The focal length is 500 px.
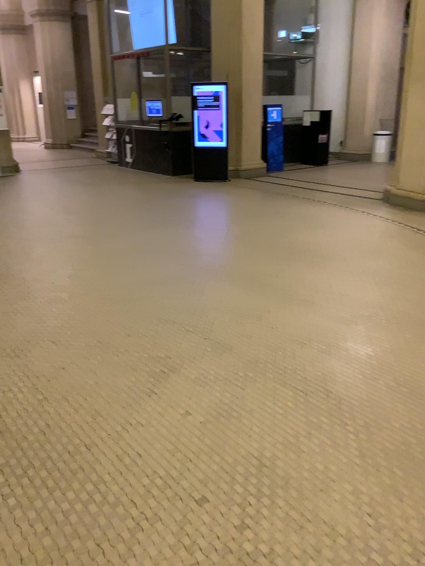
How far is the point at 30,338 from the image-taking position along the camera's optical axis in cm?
338

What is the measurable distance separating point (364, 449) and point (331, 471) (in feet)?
0.73

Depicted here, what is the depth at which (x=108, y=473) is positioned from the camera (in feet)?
7.05

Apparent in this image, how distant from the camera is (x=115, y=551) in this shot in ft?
5.85

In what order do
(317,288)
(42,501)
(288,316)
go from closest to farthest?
(42,501)
(288,316)
(317,288)

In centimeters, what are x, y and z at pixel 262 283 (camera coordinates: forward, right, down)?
(427, 43, 1)

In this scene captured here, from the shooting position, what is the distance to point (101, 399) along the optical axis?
2669 millimetres

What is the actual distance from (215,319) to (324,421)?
4.35 ft

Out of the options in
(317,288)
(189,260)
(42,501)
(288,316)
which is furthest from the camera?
(189,260)

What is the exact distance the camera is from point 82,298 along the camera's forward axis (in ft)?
13.3

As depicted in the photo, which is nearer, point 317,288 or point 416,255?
point 317,288

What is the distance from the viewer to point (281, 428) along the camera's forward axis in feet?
7.95

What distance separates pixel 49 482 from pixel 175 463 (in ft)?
1.71

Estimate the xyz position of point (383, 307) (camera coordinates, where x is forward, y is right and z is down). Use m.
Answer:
(3.78, 1.29, 0.18)

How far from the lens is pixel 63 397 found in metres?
2.70

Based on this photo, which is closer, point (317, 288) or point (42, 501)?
point (42, 501)

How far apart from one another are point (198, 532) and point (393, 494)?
789 mm

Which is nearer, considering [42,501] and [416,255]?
[42,501]

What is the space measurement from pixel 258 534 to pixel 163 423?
782 millimetres

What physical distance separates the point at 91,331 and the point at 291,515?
6.54 ft

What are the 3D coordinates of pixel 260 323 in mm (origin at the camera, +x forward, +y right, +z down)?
(3535, 336, 288)

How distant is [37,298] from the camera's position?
407 cm

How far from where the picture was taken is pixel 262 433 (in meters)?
2.39
